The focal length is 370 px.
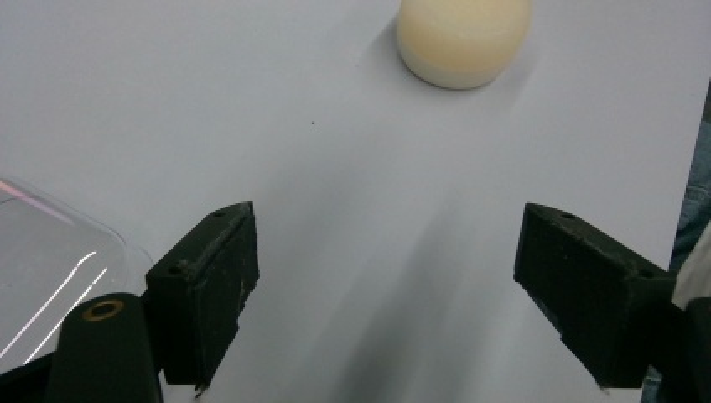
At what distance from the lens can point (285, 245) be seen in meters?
0.165

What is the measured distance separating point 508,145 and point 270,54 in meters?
0.142

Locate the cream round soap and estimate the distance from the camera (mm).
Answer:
(465, 41), 171 mm

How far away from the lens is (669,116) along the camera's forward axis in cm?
19.0

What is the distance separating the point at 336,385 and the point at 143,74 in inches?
7.66

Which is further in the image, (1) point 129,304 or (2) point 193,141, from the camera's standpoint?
(2) point 193,141

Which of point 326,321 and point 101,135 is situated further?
point 101,135

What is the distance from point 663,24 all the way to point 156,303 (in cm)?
29.7

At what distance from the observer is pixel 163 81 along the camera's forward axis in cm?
20.4

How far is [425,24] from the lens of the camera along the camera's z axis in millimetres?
175

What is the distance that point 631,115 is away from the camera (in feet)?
0.627

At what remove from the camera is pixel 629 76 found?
7.96 inches

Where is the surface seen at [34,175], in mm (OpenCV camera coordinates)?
(-161, -13, 181)

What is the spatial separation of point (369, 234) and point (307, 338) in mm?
52

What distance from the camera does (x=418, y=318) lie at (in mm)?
151

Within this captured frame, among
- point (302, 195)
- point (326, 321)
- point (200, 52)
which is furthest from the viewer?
point (200, 52)

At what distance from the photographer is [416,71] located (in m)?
0.198

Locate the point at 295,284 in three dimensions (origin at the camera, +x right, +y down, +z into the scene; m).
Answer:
(-0.026, 0.036, 0.158)
